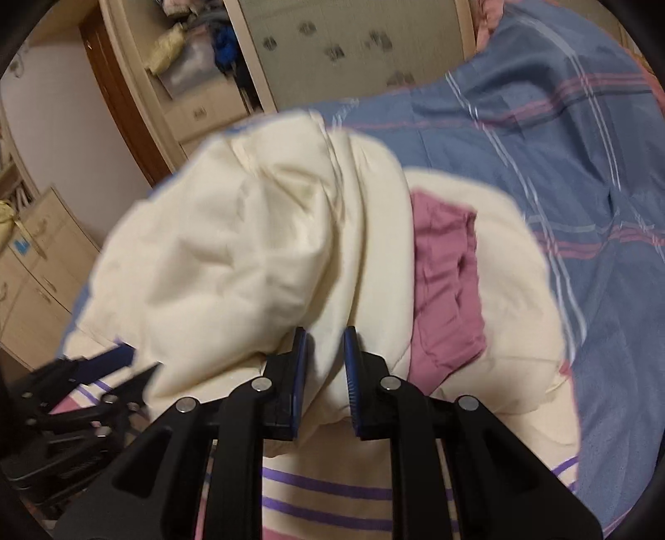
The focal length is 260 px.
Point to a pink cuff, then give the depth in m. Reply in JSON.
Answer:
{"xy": [449, 290], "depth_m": 0.125}

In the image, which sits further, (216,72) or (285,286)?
(216,72)

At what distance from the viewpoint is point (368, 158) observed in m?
0.175

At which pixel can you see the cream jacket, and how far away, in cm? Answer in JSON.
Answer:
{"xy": [249, 258], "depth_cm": 10.8}

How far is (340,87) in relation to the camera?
74.7cm

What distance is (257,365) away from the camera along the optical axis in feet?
0.335

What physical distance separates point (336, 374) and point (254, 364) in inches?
1.41

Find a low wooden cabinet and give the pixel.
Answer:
(37, 283)

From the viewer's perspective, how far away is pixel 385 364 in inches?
3.43

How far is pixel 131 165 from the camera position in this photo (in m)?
1.518

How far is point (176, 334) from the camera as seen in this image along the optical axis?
106mm

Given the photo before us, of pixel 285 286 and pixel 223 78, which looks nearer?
pixel 285 286

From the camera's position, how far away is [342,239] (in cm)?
12.8

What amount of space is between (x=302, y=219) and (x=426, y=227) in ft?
0.239

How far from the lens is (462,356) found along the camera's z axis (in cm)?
10.8

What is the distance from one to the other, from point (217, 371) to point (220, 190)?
0.092m

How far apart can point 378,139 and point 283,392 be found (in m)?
0.441

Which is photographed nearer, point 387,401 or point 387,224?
point 387,401

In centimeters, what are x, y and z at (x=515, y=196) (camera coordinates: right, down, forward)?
(23.7, -9.5, 25.2)

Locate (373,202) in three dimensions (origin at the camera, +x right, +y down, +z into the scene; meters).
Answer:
(0.027, -0.042, 0.151)
